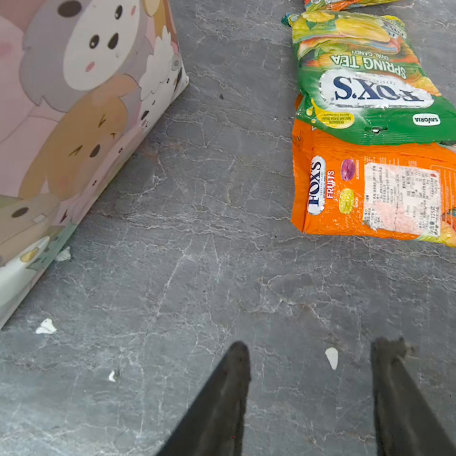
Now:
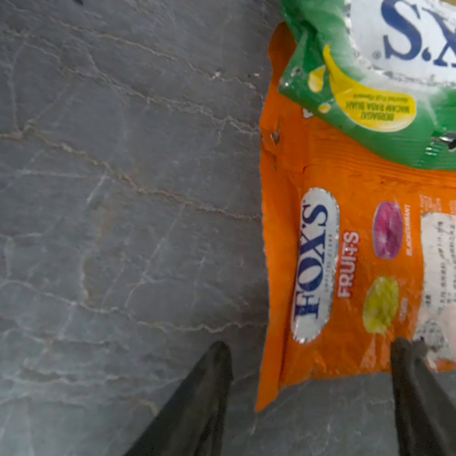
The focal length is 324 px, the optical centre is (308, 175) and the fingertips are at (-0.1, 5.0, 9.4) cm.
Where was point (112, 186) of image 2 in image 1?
[236, 163]
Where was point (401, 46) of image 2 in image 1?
[342, 94]
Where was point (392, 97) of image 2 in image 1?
[341, 114]
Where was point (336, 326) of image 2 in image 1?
[327, 209]
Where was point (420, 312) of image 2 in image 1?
[364, 203]
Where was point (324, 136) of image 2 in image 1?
[319, 135]
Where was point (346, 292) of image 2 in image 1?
[330, 195]
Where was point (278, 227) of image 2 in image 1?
[300, 170]
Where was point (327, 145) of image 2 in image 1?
[321, 139]
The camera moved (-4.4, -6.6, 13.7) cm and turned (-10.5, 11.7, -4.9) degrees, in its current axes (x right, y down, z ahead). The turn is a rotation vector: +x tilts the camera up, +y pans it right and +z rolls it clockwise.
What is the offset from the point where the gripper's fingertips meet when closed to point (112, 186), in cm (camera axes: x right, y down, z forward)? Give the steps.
Match in image 1: (236, 163)
Lens distortion: small
With the camera's turn undone = (236, 163) rotated by (10.5, -11.7, 4.9) degrees = (163, 89)
Shift in y = 89 - 186 = -97 px
Pixels from centre = 89 - 175 = -86 px
Depth = (focal length * move down - pixels from centre * move ahead) / shift = (324 * (-6.6) - (-86) * 13.7) / (-97) = (-2138.4 - (-1178.2)) / (-97) = -960.2 / (-97) = 9.9 cm
Right of the camera = (x - centre x) * depth / focal length = (112 - 308) * 9.9 / 324 = -6.0 cm
Down from the camera = (y - centre y) * depth / focal length = (186 - 175) * 9.9 / 324 = 0.3 cm
From the fingertips = (right, down, depth) - fingertips = (-6.0, 0.3, 9.9) - (-0.1, 5.0, 9.4) = (-5.9, -4.7, 0.5) cm
Between the fingers? no
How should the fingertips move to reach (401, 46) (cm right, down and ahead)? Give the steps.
Match in image 1: (342, 94)
Lens distortion: small
With the camera's turn undone = (342, 94) rotated by (10.5, -11.7, 4.9) degrees = (285, 28)
Shift in x = 285 - 401 = -116 px
Pixels from centre = 285 - 308 = -23 px
Depth = (focal length * move right - pixels from centre * move ahead) / shift = (324 * (-4.4) - (-23) * 13.7) / (-116) = (-1425.6 - (-315.1)) / (-116) = -1110.5 / (-116) = 9.6 cm
Right of the camera ~ 2.8 cm
Down from the camera ~ -3.6 cm
From the fingertips = (right, down, depth) - fingertips = (2.8, -3.6, 9.6) - (-0.1, 5.0, 9.4) = (2.9, -8.6, 0.2) cm
Between the fingers? no
